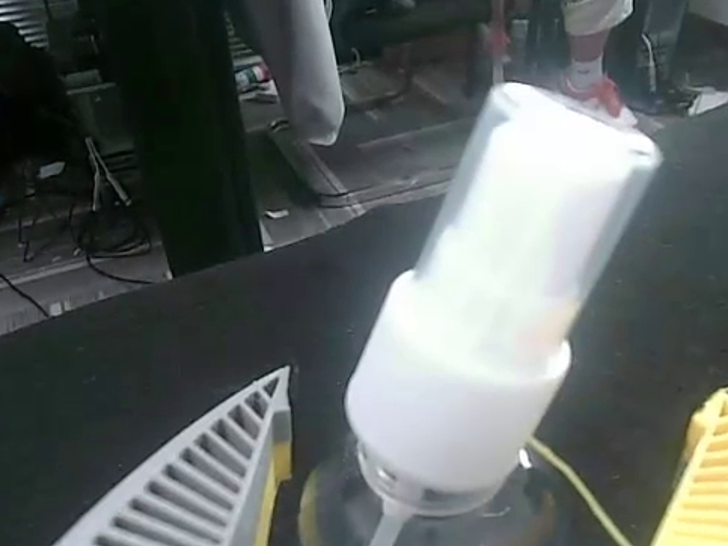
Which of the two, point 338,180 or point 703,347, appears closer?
point 703,347

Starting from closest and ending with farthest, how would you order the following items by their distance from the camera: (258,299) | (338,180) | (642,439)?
(642,439) < (258,299) < (338,180)

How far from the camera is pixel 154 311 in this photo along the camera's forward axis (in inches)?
11.44

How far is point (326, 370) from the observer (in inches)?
10.01

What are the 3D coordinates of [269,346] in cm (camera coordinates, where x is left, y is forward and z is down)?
(3.7, 26.7, 2.9)

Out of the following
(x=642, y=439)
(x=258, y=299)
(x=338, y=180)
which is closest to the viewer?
(x=642, y=439)

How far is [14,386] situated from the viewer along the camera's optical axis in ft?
0.851

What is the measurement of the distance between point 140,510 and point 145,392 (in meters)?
0.167

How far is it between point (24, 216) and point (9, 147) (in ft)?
0.603

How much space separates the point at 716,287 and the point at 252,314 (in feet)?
0.618

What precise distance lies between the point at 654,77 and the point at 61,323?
1.853 m

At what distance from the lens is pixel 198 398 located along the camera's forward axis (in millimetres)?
247

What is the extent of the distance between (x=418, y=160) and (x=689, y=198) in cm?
151.5

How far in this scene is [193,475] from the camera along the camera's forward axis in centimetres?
9.8

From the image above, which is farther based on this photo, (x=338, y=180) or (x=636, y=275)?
(x=338, y=180)

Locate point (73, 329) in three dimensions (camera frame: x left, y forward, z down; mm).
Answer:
(119, 284, 23)

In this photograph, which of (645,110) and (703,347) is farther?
(645,110)

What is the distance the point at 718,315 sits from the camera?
0.259 metres

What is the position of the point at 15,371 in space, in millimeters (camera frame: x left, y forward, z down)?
(134, 266, 38)

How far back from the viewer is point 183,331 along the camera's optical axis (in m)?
0.278

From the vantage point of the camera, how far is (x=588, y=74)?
1602 millimetres

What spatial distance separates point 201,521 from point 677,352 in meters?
0.204

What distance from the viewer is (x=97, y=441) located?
0.236 metres
